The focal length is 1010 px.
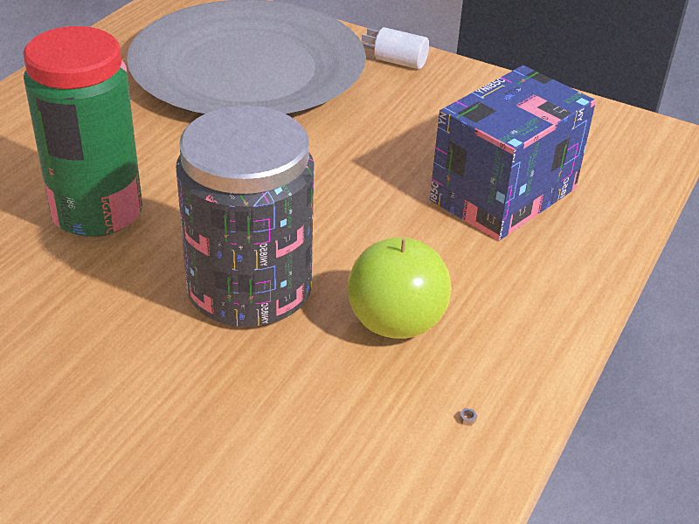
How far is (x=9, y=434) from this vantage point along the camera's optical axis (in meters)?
0.61

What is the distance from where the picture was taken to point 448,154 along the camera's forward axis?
766 mm

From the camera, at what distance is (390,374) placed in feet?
2.17

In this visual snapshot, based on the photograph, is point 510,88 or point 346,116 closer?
point 510,88

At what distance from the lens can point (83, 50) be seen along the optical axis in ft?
2.24

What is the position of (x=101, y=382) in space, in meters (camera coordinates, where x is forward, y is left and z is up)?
(0.646, 0.158, -0.077)

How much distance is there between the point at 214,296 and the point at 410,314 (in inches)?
5.12

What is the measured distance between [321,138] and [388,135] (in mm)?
58

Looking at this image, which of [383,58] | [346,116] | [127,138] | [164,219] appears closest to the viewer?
[127,138]

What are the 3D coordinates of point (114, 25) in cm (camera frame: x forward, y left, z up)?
(100.6, 23.3, 23.4)

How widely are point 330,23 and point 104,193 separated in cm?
36.0

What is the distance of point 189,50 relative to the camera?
96.6 cm

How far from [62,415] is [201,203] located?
0.513 feet

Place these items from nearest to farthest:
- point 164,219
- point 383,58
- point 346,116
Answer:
point 164,219 → point 346,116 → point 383,58

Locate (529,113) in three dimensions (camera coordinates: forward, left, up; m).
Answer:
(0.751, -0.134, 0.110)

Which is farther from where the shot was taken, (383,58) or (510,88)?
(383,58)

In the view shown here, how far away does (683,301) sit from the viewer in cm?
209.5

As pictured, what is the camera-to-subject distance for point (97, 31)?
70.4 cm

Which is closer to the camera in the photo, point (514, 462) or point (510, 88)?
point (514, 462)

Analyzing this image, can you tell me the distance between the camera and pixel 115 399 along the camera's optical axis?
25.03 inches

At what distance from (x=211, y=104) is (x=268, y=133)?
0.26 metres

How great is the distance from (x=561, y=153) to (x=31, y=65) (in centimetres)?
38.8

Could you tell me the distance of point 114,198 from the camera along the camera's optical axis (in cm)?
73.5
